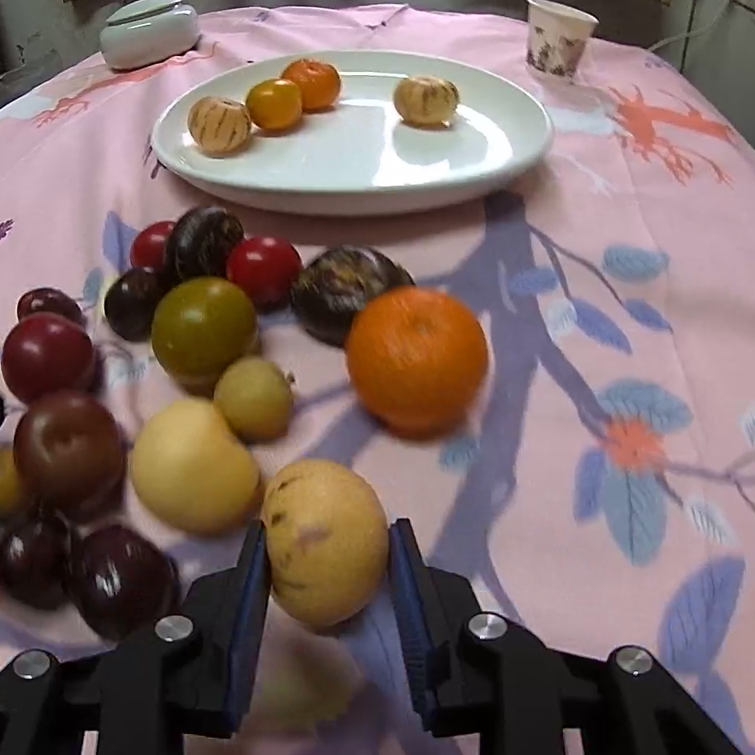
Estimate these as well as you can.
Operator: Suppose this picture is shown in a mirrored, selfie-style preview. Does the pale yellow pear located at (193,465) appear on the right or left side of the yellow speckled fruit located at (325,541)?
Robot: right
Operator: In image terms, which way, left or right, should the gripper shift to go from the pale yellow pear located at (193,465) over to the yellow speckled fruit located at (325,541)?
Robot: right
Operator: In a depth map from this camera where larger values mean farther, would the yellow speckled fruit located at (325,541) have a smaller value than the small yellow-green fruit located at (252,397)?
Robot: yes
Operator: Counting pixel rows from the top of the image, which of the yellow speckled fruit located at (325,541) or the green-brown plum located at (202,329) has the higher row index?
Robot: the yellow speckled fruit
Operator: Would you be wrong to say the green-brown plum located at (202,329) is in neither the centre nor the right of the picture?
Robot: no
